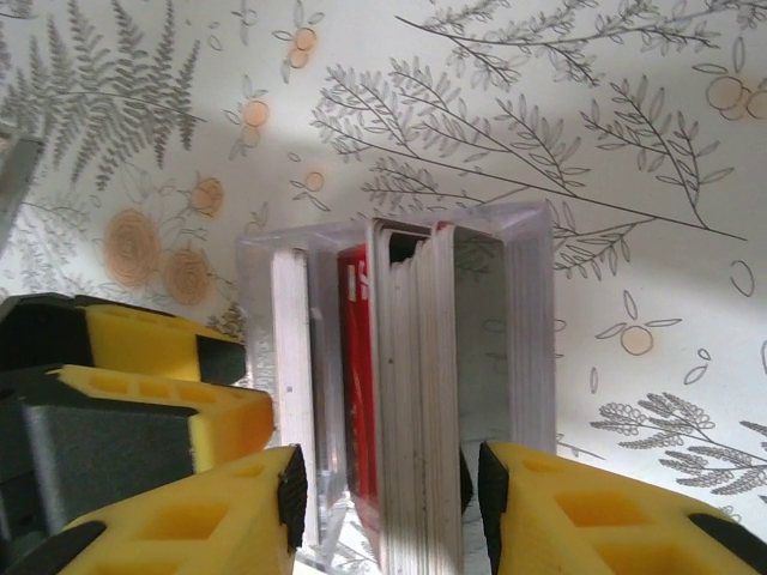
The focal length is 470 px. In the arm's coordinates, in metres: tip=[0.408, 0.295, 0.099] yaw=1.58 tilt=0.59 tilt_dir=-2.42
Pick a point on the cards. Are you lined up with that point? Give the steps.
Cards: pixel (408, 397)
Where the gripper would land: (400, 458)
Error right in the image ≈ 0.002 m
Error up in the image ≈ 0.014 m
Image right, in the arm's axes = (cos(yaw), sin(yaw)) = (cos(1.58), sin(1.58)) = (-0.009, 1.000)
Image up, in the arm's axes = (-sin(yaw), cos(yaw)) = (-1.000, -0.009)
Move = error right * image right + error up * image up = 0.002 * (-0.009, 1.000) + 0.014 * (-1.000, -0.009) = (-0.014, 0.002) m
Target = tip + move = (0.408, 0.295) + (-0.014, 0.002) = (0.394, 0.297) m
Distance to move = sqrt((-0.014)^2 + 0.002^2) = 0.014 m
Lined up (within 0.02 m)? 0.014 < 0.02, so yes
